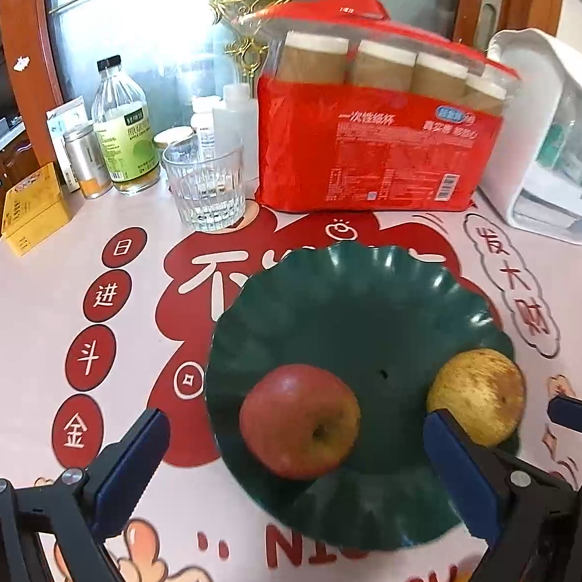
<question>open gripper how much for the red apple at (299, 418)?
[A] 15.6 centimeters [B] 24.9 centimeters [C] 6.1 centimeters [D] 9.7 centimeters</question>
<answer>C</answer>
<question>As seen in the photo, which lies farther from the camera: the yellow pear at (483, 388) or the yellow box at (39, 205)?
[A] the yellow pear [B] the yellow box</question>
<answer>B</answer>
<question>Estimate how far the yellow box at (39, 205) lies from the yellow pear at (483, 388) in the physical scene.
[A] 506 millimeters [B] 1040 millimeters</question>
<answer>A</answer>
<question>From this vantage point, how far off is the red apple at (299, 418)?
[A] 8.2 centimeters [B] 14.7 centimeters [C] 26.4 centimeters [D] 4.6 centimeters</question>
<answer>B</answer>
